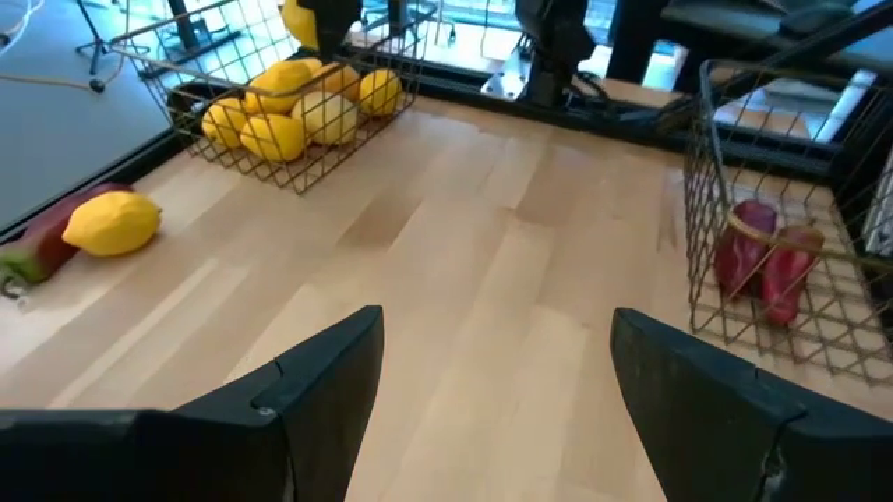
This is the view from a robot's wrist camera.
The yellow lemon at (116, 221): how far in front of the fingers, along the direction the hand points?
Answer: 10.3 inches.
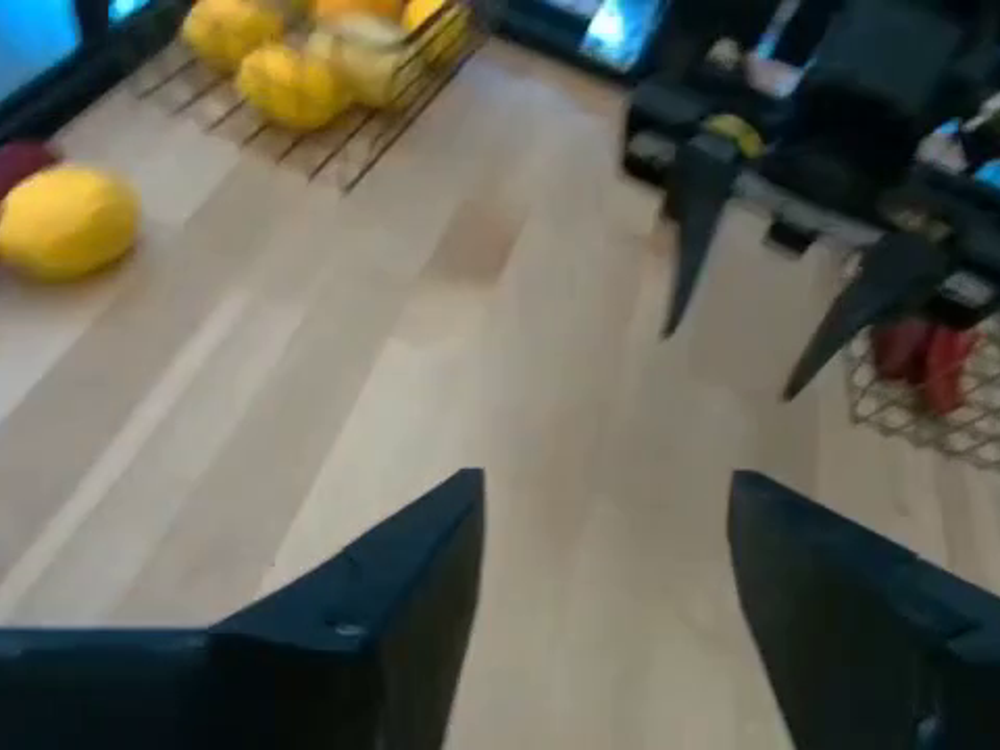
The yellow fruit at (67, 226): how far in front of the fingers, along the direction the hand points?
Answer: 9.7 inches.
